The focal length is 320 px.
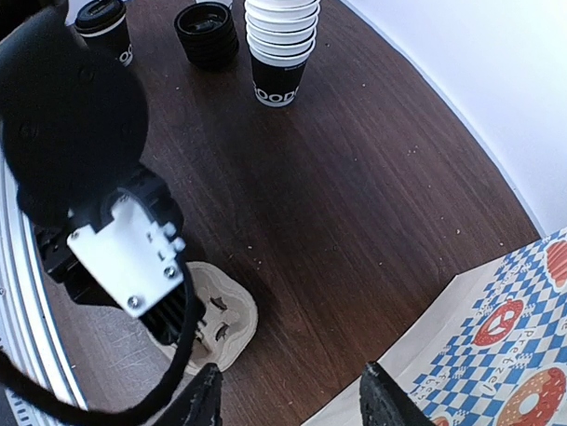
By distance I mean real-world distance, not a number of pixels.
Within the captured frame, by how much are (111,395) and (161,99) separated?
42.0 centimetres

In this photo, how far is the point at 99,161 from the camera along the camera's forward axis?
0.325 ft

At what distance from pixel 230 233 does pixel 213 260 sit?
0.039 metres

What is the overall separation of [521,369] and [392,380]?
0.126 m

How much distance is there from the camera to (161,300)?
152mm

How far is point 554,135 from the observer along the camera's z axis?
1.154 ft

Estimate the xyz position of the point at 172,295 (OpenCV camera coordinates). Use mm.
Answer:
(-59, 44, 157)

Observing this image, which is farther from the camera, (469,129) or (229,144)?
(469,129)

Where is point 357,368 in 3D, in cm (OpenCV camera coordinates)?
(8.6, 18.1, 33.0)

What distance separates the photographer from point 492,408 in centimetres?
12.5

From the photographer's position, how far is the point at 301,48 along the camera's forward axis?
0.344m

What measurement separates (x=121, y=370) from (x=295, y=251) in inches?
10.07

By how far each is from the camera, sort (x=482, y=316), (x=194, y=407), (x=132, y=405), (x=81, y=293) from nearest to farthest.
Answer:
(x=194, y=407) < (x=81, y=293) < (x=482, y=316) < (x=132, y=405)

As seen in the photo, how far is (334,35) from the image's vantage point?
535 millimetres

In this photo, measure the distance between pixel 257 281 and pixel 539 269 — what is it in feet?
0.953

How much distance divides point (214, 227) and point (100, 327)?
191mm

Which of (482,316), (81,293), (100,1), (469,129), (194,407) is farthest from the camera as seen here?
(469,129)

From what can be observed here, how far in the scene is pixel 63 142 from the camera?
85 millimetres

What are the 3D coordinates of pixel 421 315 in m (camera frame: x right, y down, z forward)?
(0.172, 0.129, 0.356)

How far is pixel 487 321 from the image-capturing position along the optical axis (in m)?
0.213

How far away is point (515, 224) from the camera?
42.2cm

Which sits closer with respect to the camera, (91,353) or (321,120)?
(91,353)

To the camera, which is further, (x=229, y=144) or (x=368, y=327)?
(x=229, y=144)
